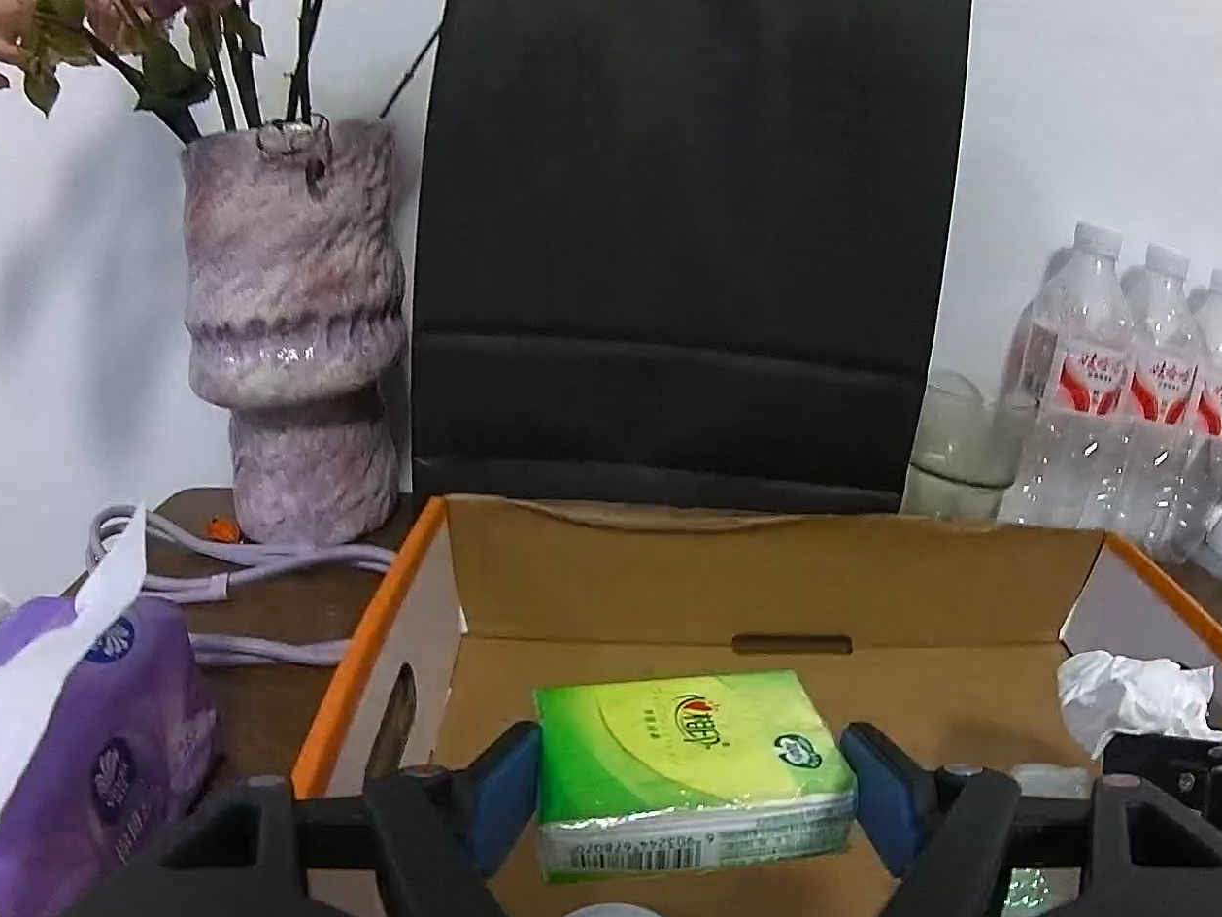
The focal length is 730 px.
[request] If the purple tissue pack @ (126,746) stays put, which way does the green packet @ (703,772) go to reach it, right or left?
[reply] left
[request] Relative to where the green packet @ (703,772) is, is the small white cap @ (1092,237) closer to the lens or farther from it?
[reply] farther
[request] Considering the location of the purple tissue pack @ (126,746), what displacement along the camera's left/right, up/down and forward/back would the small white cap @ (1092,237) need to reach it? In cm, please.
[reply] 42.7 left, 26.0 down, 20.1 back
